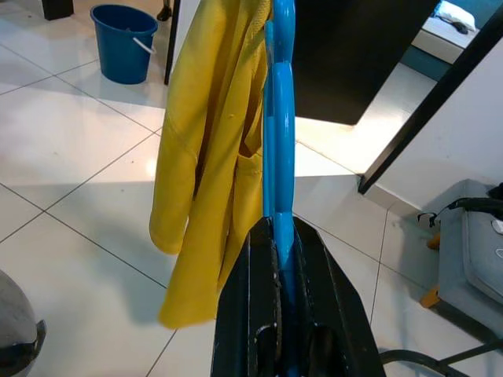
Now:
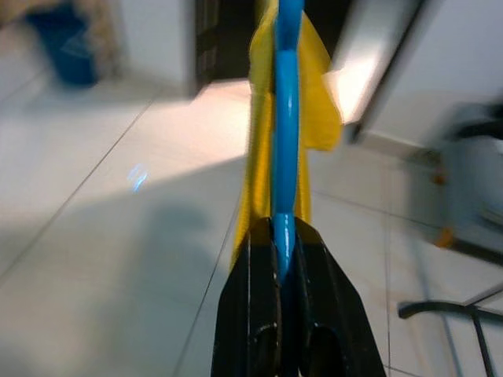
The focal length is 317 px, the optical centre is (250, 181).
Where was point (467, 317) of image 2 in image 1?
[440, 375]
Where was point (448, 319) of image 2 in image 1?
[421, 374]
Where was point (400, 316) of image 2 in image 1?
hidden
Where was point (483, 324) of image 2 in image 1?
out of view
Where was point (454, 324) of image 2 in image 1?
out of view
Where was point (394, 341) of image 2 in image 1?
out of view
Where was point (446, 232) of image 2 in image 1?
[431, 293]
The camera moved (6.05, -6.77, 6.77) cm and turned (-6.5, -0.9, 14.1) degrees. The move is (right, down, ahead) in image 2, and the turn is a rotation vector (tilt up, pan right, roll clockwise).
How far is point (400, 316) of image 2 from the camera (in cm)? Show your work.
Same point in image 1: hidden, so can't triangulate
Depth by eye ≈ 85.2 cm
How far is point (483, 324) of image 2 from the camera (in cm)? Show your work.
Same point in image 1: out of view, so can't triangulate
Depth by eye ≈ 84.7 cm
